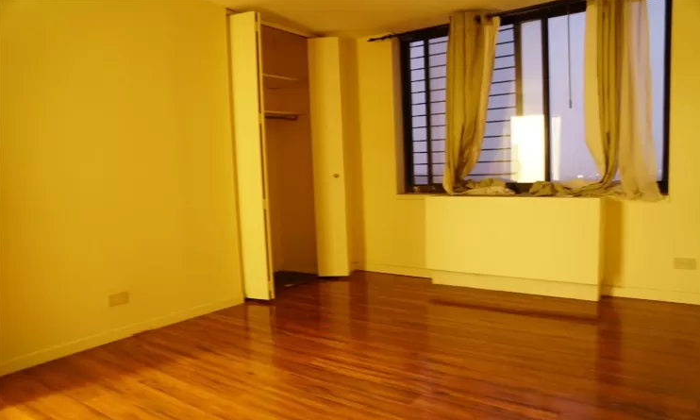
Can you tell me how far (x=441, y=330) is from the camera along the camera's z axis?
3.55m

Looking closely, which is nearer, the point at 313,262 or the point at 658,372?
the point at 658,372

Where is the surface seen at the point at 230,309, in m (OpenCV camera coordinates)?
(-0.96, 0.80, 4.29)

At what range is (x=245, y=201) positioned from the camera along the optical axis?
4396 mm

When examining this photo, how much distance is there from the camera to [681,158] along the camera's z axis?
3899 millimetres

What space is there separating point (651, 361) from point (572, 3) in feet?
9.17

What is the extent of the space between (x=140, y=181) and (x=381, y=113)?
2.56 meters

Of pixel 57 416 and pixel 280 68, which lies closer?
pixel 57 416

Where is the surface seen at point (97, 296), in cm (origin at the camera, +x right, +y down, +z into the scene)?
(-163, 56, 343)

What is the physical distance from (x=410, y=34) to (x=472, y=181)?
1544 mm

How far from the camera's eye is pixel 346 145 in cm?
528

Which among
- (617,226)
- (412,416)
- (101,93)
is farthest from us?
(617,226)

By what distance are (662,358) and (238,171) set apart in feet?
10.6

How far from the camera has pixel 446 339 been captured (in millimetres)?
3375

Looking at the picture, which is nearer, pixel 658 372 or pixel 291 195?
pixel 658 372

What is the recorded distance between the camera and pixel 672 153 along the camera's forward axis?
393 cm

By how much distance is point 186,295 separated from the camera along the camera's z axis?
4022 mm

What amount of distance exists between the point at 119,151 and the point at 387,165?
2663 millimetres

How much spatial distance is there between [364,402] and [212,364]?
103 centimetres

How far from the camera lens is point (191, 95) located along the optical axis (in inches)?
158

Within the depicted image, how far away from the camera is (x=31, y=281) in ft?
10.1

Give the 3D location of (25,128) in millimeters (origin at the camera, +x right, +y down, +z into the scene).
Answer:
(-1842, -461, 3021)

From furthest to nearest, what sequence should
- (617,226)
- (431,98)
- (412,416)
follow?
1. (431,98)
2. (617,226)
3. (412,416)
